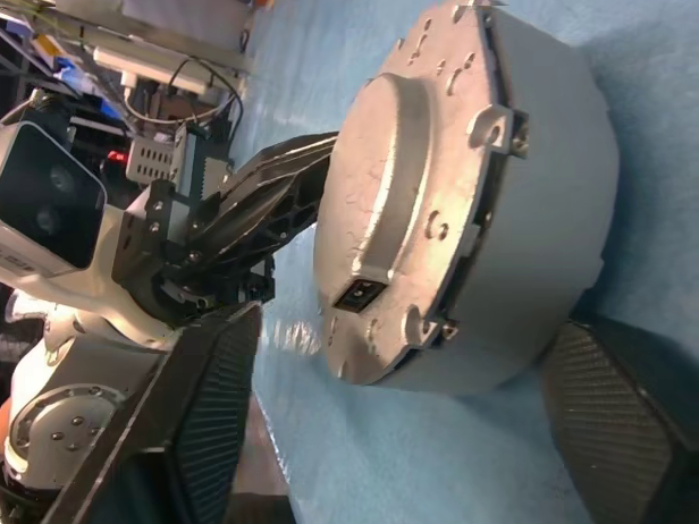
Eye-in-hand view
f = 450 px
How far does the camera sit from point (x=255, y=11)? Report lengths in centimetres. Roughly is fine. 80 centimetres
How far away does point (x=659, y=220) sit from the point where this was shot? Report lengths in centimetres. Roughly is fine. 9 centimetres
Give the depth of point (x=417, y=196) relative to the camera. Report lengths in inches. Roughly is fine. 4 inches
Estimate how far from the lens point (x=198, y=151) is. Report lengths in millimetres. 184 millimetres
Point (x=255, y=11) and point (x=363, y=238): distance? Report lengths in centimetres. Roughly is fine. 86 centimetres
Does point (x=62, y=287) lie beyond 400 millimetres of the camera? no
